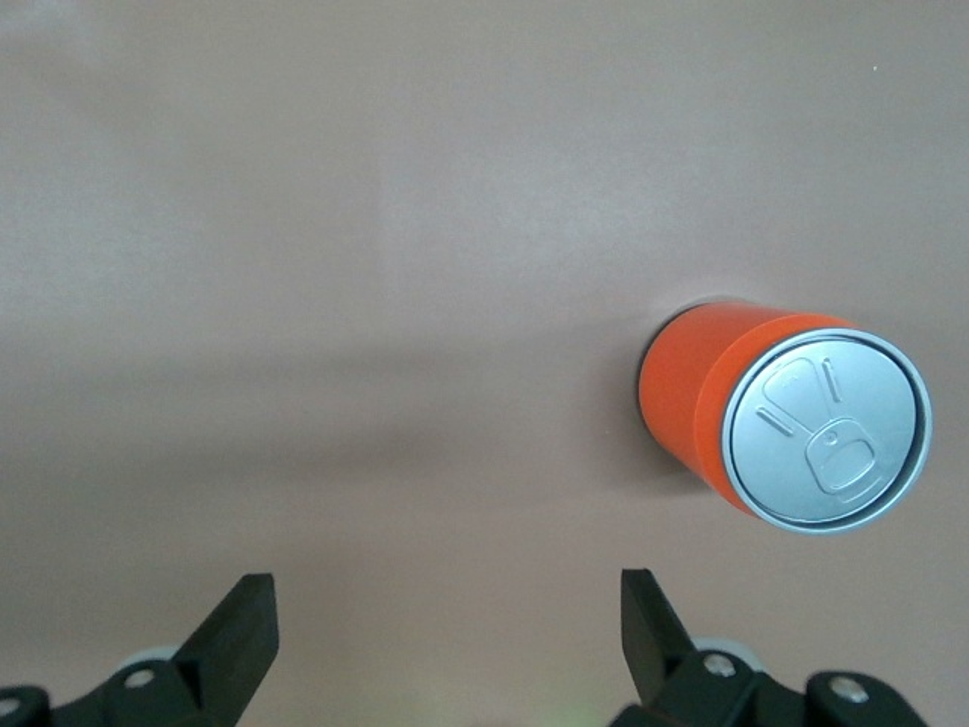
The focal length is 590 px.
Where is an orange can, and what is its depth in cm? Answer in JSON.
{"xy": [798, 412], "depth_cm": 44.3}
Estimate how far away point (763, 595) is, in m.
0.69
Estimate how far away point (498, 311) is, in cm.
62.8
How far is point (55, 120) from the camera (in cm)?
58.5
